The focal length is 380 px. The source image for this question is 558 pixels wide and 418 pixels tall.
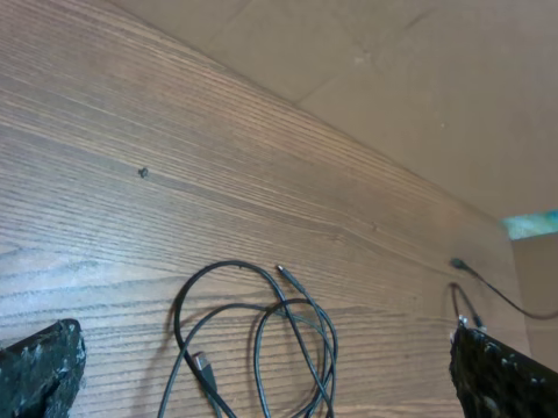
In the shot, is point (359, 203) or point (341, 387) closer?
point (341, 387)

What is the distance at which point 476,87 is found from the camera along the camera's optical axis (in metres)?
0.482

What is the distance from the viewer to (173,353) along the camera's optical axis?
329 millimetres

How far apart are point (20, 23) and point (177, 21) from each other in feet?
0.477

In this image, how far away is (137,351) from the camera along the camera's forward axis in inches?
12.22

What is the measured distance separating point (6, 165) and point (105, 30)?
16.7 centimetres

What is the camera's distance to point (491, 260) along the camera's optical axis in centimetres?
83.3

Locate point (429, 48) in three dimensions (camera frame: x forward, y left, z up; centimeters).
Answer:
(42.6, -17.0, 18.2)

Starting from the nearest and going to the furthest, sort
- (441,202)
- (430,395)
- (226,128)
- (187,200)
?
(187,200) → (226,128) → (430,395) → (441,202)

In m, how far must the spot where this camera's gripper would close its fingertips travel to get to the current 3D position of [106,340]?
0.253

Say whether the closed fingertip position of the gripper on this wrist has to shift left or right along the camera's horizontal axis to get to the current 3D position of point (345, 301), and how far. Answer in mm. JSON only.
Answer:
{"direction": "right", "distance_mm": 89}

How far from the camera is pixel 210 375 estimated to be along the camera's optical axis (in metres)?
0.341

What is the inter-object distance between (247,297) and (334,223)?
0.179 metres

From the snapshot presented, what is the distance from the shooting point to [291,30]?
16.04 inches

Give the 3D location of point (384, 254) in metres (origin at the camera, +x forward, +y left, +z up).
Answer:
(0.574, -0.159, -0.070)

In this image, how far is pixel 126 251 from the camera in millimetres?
324

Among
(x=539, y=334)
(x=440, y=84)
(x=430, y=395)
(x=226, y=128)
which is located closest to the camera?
(x=226, y=128)

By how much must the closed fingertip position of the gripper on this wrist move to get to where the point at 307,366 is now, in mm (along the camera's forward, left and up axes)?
(329, -34, -143)

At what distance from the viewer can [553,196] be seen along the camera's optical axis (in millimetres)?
780

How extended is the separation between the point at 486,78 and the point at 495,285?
1.728 ft

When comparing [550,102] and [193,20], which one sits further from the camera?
[550,102]

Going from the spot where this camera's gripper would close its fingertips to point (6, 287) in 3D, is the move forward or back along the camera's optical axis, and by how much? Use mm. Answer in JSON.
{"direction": "forward", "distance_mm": 168}

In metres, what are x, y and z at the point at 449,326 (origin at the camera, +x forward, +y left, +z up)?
(0.648, -0.292, -0.203)

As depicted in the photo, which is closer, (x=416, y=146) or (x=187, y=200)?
(x=187, y=200)

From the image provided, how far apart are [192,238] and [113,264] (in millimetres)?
79

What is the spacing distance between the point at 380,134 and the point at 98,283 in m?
0.449

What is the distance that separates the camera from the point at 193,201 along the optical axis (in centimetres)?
38.1
